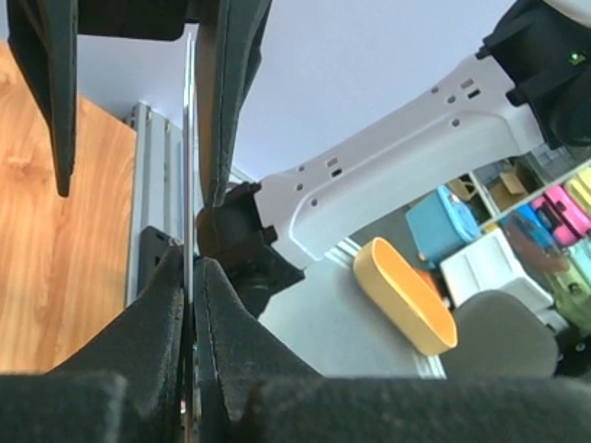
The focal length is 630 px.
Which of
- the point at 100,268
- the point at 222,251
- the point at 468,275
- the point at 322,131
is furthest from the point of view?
the point at 468,275

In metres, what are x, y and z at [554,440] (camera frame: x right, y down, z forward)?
(0.013, 0.011, 0.035)

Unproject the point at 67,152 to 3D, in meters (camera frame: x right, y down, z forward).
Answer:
(-0.060, -0.018, 0.157)

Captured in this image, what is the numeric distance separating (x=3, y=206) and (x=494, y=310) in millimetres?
1394

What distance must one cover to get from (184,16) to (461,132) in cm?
26.2

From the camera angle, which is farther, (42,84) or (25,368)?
(25,368)

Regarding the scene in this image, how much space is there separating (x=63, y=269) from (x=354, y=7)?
44.3 cm

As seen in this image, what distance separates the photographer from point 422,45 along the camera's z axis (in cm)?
77.0

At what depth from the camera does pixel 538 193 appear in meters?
4.228

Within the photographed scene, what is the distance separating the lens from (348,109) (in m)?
0.822

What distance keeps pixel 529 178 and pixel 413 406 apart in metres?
4.563

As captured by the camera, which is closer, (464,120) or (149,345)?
(149,345)

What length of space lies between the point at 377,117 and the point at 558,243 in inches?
140.10

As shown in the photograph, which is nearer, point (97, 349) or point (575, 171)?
point (97, 349)

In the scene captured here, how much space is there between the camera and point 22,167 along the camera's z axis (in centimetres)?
52.2

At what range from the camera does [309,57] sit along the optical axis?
2.475ft

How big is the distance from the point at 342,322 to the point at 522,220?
141.37 inches

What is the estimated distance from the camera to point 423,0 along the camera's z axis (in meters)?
0.726

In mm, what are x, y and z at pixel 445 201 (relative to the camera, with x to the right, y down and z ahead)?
(926, -132, 4162)

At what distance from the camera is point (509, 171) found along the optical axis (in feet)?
14.394

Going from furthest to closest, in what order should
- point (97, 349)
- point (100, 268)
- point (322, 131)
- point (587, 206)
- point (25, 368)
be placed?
point (587, 206)
point (322, 131)
point (100, 268)
point (25, 368)
point (97, 349)

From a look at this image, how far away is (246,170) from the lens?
86.5 centimetres

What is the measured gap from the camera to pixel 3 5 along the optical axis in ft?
2.048
